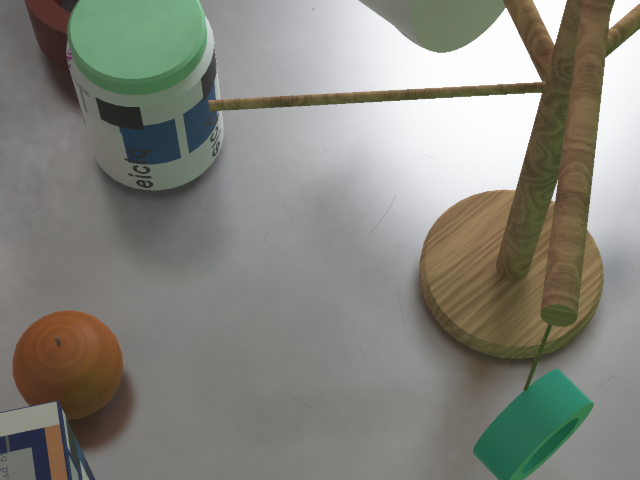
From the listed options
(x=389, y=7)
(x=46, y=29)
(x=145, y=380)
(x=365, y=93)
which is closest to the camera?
(x=365, y=93)

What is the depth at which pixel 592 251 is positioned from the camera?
2.644 ft

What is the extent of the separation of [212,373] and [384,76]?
24.0 centimetres

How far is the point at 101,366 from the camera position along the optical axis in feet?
2.403

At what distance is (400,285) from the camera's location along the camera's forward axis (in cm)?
81.0

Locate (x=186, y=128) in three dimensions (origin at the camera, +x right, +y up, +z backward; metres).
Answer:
(-0.080, 0.067, -0.786)

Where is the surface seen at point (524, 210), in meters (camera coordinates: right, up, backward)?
(0.112, 0.016, -0.722)

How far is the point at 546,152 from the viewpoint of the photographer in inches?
26.27

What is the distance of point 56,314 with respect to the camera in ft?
2.447

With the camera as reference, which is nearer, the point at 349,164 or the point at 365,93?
the point at 365,93

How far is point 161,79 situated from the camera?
73.9 centimetres

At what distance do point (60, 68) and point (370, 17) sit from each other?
21.3cm

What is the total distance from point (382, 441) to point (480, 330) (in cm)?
8.8

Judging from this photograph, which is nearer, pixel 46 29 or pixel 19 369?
pixel 19 369

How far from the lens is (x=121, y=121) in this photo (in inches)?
30.17

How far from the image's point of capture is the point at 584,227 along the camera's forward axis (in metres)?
0.454

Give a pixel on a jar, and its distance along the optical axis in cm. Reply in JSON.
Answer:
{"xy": [146, 88], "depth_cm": 74.2}

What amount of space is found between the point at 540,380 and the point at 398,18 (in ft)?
0.844
